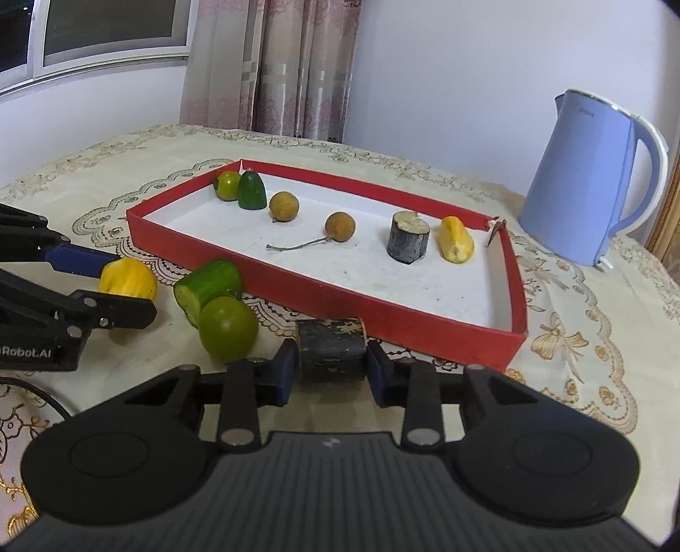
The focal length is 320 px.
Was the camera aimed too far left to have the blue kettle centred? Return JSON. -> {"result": "yes"}
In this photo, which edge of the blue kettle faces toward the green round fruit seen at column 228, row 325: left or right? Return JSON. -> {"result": "left"}
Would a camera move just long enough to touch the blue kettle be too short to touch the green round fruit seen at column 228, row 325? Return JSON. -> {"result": "no"}
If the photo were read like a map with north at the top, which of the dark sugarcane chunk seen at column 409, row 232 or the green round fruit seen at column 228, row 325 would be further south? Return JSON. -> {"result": "the green round fruit"}
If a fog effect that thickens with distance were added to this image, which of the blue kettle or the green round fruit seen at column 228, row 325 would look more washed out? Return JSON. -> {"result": "the blue kettle"}
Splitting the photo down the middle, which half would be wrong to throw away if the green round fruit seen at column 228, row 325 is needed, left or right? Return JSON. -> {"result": "left"}
